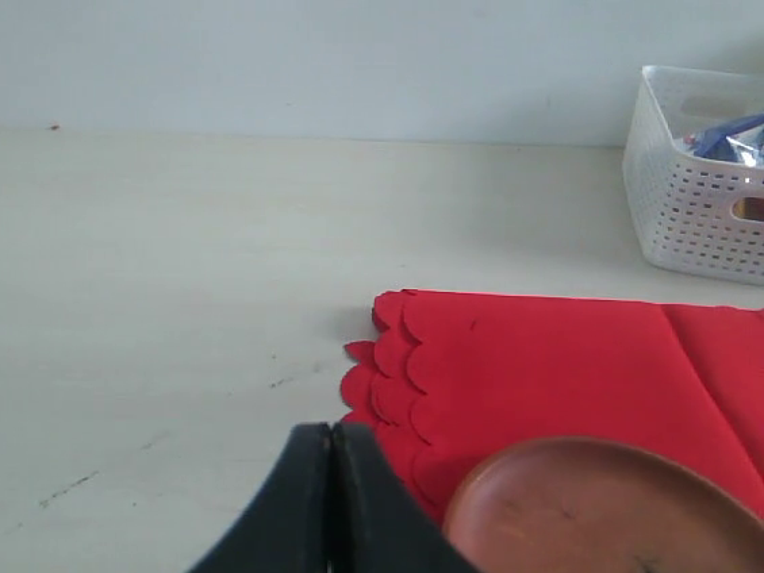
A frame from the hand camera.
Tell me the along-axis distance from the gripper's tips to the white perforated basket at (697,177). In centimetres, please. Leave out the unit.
33.2
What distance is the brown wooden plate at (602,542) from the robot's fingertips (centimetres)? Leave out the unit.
21.4
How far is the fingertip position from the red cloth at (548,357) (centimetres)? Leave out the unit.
29.5
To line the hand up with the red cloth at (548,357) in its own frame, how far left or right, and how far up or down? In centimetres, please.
12.5 right / 9.8 down
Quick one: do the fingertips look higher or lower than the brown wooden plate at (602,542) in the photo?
higher
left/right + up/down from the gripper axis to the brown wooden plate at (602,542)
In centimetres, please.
11.4 right / 12.7 down
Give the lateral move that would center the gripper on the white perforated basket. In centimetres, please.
23.6 right
